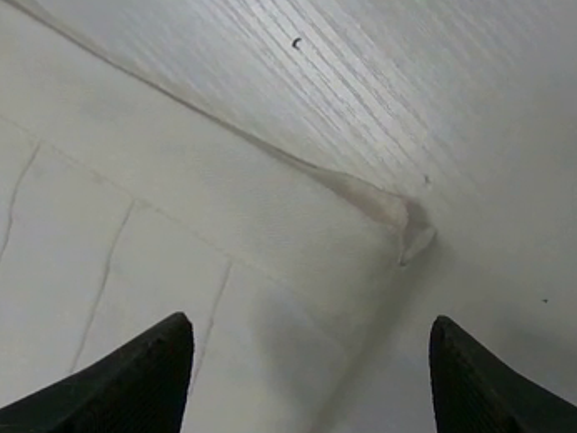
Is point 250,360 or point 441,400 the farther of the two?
point 250,360

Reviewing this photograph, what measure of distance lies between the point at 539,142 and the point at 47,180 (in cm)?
14.6

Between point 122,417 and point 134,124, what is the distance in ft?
0.37

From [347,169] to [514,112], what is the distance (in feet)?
0.15

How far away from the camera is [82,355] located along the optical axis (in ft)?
0.70

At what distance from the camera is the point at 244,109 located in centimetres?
18.8

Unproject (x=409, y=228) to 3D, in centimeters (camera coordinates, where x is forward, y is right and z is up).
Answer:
(17.7, 3.3, -0.3)

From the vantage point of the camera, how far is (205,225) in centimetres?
19.4

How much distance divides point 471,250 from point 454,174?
0.83 inches

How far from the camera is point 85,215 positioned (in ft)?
0.68

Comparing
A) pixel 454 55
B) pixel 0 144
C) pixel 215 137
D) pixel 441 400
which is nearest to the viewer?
pixel 441 400

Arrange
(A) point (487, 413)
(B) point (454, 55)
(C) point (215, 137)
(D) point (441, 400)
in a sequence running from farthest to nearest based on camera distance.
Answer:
(C) point (215, 137), (B) point (454, 55), (D) point (441, 400), (A) point (487, 413)

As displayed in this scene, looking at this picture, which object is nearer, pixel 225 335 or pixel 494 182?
pixel 494 182

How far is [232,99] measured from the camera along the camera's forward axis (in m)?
0.19

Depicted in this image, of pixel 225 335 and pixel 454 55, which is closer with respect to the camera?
pixel 454 55

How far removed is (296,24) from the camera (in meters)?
0.18

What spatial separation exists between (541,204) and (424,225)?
31 mm

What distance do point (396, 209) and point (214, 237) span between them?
0.05 metres

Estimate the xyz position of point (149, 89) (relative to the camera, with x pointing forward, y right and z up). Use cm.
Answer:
(19.3, -4.0, 3.7)

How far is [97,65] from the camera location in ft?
0.65

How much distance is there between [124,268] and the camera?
204 millimetres

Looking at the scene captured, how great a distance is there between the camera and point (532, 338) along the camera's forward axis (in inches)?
6.69

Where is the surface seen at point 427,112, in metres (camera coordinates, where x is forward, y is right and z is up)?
(0.172, 0.037, 0.027)
